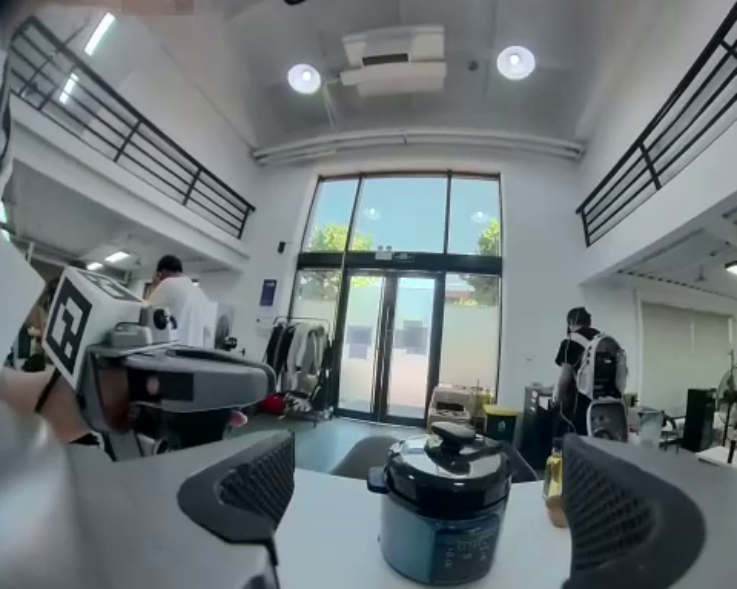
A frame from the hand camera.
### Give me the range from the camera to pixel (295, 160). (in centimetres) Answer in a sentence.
Along the camera's viewing axis, pixel (295, 160) is 562 cm out.

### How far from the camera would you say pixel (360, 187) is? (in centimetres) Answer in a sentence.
The z-distance from the camera to pixel (360, 187) is 530 cm.

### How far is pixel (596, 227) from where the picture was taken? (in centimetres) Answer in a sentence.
Along the camera's viewing axis, pixel (596, 227) is 277 cm out.

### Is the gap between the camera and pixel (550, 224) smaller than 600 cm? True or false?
true

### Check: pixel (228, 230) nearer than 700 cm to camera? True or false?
true

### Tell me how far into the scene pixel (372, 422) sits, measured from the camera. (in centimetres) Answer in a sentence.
In this image, the depth of pixel (372, 422) is roughly 397 cm.

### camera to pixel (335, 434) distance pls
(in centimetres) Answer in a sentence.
Along the camera's viewing axis, pixel (335, 434) is 332 cm out.

